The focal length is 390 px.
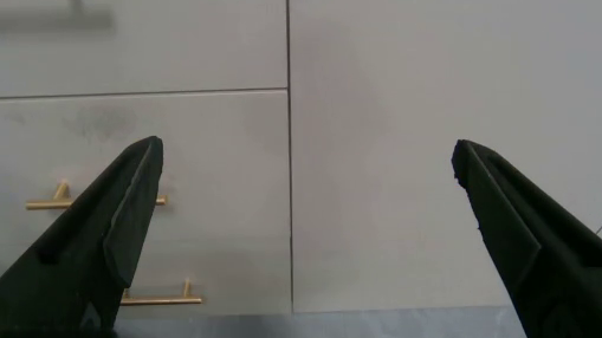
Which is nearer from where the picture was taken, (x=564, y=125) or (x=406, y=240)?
(x=564, y=125)

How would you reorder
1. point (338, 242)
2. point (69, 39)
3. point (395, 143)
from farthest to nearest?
point (338, 242) → point (395, 143) → point (69, 39)

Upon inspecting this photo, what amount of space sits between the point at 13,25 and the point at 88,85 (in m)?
0.068

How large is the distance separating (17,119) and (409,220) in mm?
445

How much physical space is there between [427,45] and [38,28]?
0.312 metres

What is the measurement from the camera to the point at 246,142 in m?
0.374

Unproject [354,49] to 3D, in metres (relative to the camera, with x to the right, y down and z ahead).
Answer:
(0.043, -0.099, 0.317)

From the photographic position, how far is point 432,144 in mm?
402

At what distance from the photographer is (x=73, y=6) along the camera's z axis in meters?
0.278

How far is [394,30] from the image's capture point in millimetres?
309

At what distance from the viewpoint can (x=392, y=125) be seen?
378 millimetres

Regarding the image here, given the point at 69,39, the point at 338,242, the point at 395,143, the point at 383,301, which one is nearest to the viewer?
the point at 69,39

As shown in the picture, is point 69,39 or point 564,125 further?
point 564,125

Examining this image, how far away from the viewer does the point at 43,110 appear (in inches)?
13.29

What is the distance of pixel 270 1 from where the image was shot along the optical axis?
285 millimetres

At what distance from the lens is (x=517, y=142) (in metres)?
0.412

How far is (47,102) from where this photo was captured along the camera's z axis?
1.091 feet

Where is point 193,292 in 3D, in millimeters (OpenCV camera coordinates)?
(-172, 196, 610)

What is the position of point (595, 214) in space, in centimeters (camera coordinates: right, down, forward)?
(39.1, 6.0, 53.1)

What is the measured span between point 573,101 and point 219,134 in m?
0.340

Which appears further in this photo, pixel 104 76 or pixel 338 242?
pixel 338 242

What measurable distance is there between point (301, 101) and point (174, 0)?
13.3 cm

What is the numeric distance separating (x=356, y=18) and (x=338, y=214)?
0.246 meters
